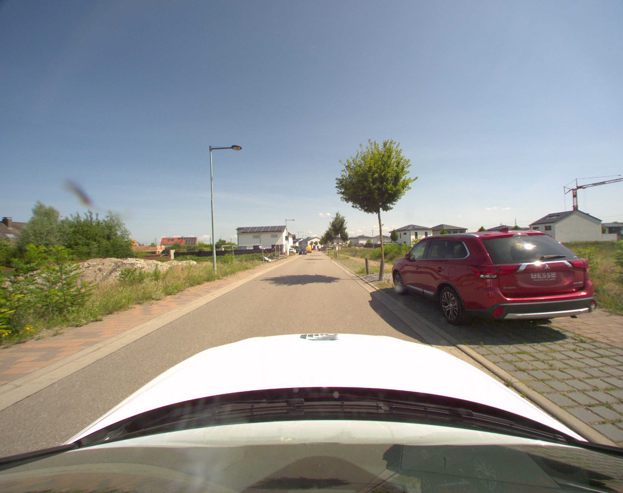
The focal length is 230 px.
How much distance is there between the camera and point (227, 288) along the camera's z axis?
868 centimetres

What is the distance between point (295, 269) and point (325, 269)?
2225 millimetres

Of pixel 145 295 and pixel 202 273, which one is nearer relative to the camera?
pixel 145 295

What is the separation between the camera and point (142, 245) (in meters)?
69.5

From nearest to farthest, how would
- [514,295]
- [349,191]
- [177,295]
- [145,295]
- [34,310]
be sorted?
[514,295] → [34,310] → [145,295] → [177,295] → [349,191]

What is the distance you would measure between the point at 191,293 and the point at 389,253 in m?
17.1

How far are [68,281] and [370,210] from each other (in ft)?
32.1

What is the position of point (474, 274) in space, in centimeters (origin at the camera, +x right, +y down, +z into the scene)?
(248, 45, 363)

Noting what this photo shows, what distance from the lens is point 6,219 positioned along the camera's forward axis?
4208 centimetres

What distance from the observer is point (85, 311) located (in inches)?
218

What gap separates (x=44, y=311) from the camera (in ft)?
14.6

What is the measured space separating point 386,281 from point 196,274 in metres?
7.47

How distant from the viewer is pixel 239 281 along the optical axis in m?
10.4

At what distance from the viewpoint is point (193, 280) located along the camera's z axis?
983cm

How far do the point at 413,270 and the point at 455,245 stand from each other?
5.25ft

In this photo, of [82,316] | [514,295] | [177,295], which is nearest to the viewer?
[514,295]

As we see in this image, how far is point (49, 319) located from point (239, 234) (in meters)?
54.4

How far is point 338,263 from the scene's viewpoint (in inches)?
842

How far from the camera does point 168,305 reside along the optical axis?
20.7 feet

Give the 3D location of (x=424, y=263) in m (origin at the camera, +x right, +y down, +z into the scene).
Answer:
(2.44, 0.41, 5.22)

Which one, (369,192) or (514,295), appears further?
(369,192)

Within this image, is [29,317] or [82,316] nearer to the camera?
[29,317]

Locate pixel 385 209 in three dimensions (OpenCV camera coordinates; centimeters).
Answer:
(307, -154, 1022)
